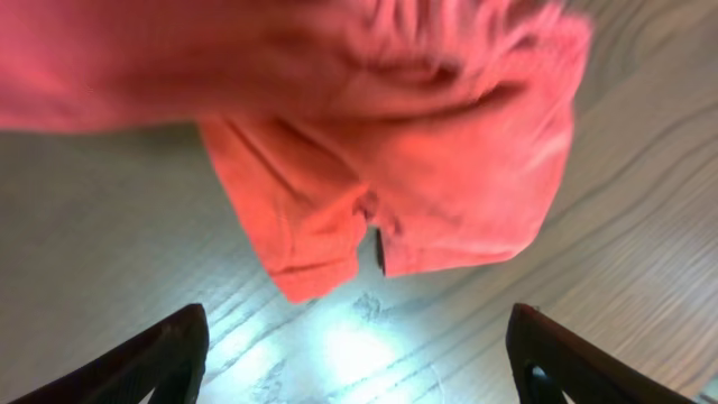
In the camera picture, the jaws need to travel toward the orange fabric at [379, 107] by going up.
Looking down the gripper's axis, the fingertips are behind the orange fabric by 11.4 centimeters.
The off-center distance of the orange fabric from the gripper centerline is 1.1 centimeters right.
